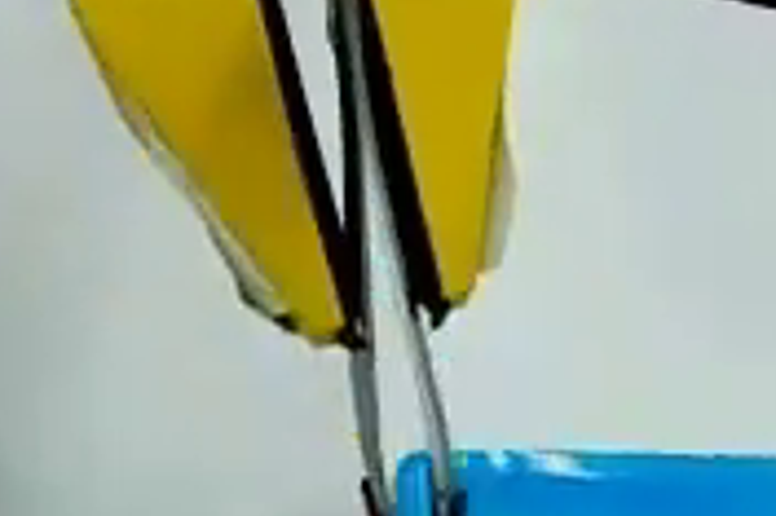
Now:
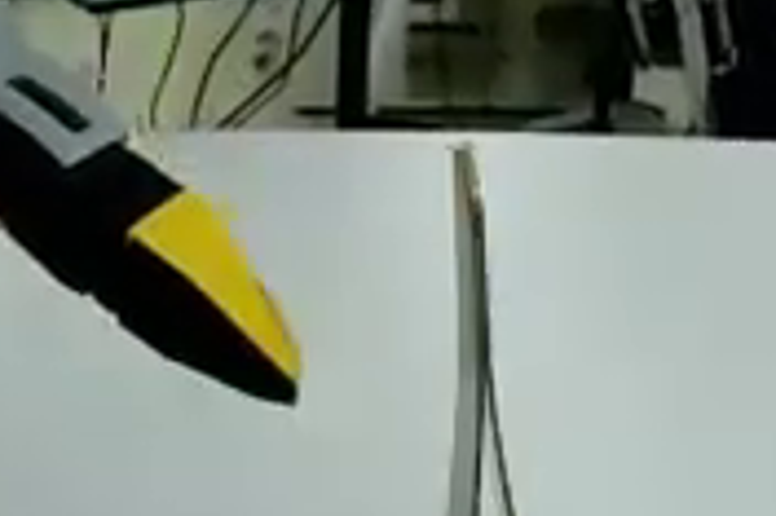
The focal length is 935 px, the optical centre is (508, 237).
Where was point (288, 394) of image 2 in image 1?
moved
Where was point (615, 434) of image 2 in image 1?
[552, 248]
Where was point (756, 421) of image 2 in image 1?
[699, 261]
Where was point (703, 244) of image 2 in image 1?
[674, 87]
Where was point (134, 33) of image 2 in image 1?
out of view
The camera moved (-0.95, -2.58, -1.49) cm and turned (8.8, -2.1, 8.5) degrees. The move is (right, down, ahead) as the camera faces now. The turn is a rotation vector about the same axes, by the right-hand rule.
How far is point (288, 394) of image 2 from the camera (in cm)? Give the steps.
In image 1: it moved, so can't triangulate
Depth by eye ~ 19.1 cm
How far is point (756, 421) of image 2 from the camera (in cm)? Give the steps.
In image 1: (699, 261)
Lens distortion: too large to triangulate
Depth by eye ~ 41.9 cm
